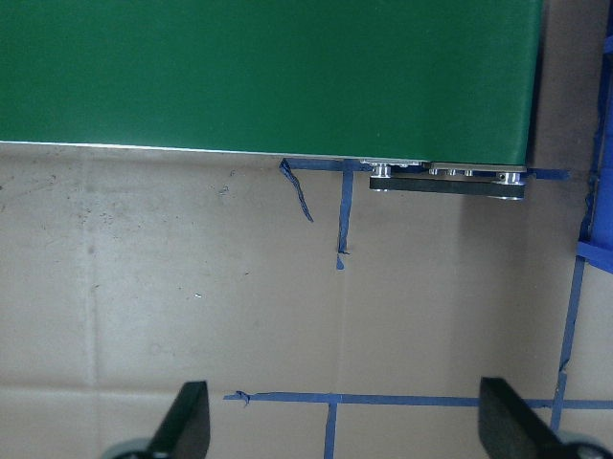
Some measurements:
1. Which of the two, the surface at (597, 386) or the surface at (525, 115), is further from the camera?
The surface at (597, 386) is more distant.
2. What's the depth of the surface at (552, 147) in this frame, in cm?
Maybe 42.5 cm.
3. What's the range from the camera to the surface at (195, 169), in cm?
It's 42.2 cm away.
